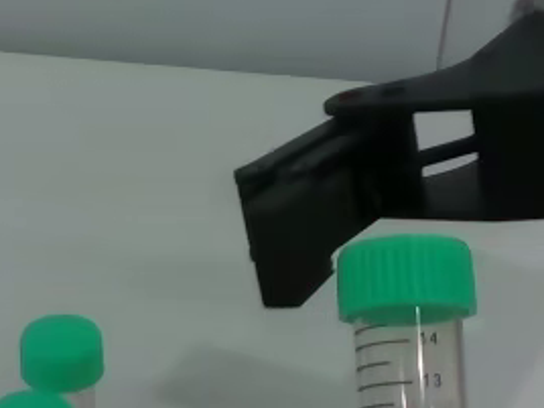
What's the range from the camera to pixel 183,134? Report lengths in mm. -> Looks like 698 millimetres.
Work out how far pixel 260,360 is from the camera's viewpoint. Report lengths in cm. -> Estimated at 50.6 centimetres.
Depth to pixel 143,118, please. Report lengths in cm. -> Its depth is about 71.4 centimetres.
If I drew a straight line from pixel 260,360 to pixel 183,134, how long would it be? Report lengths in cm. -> Just about 22.3 centimetres.
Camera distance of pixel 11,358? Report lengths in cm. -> Roughly 48.8 centimetres from the viewpoint.
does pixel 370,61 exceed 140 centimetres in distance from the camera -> No
